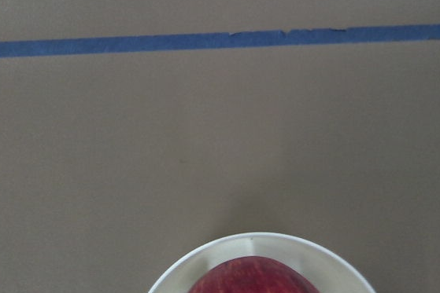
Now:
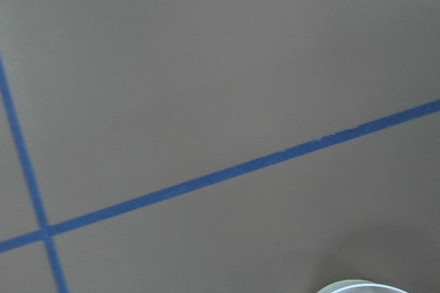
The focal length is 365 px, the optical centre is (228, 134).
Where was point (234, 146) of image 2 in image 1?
[165, 7]
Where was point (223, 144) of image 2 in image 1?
[151, 0]
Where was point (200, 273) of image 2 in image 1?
[61, 173]
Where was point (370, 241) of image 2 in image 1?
[315, 192]
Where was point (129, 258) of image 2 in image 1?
out of view
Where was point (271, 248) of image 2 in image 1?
[174, 165]
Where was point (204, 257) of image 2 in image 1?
[74, 151]
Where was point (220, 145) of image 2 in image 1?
[146, 1]
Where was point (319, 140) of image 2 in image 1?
[286, 32]
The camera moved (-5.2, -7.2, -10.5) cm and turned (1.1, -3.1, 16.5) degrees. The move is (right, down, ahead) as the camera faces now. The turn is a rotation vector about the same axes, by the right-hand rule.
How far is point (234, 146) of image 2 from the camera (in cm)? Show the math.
Same point in image 1: (165, 7)
Lens distortion: small
With the camera's turn undone = (165, 7) rotated by (-1.1, 3.1, -16.5) degrees = (153, 36)
Shift in y = 36 - 146 = -110 px
Pixels from centre = 36 - 134 = -98 px
Depth = (focal length × move down - pixels from centre × move ahead) / shift = (365 × (-7.2) - (-98) × (-10.5)) / (-110) = (-2628 - 1029) / (-110) = -3657 / (-110) = 33.2 cm
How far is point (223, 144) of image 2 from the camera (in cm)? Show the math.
Same point in image 1: (151, 0)
Lens distortion: small
With the camera's turn undone = (151, 0) rotated by (-1.1, 3.1, -16.5) degrees = (138, 33)
Shift in y = 33 - 144 = -111 px
Pixels from centre = 33 - 134 = -101 px
Depth = (focal length × move down - pixels from centre × move ahead) / shift = (365 × (-7.2) - (-101) × (-10.5)) / (-111) = (-2628 - 1060.5) / (-111) = -3688.5 / (-111) = 33.2 cm
